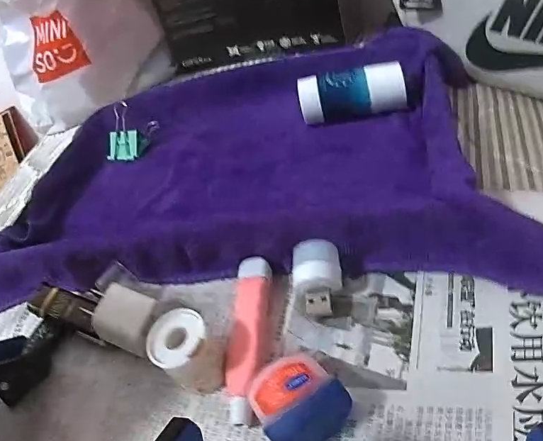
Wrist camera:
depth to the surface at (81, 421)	20.2 centimeters
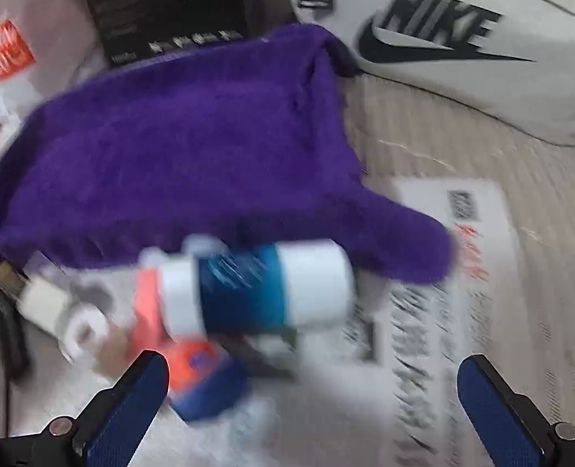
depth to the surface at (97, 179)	24.2 centimeters
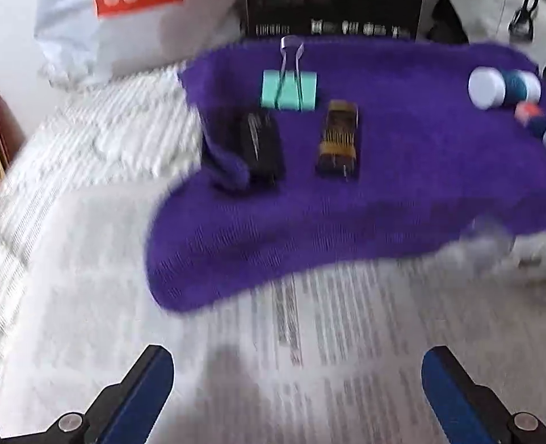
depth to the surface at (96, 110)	30.3 centimeters
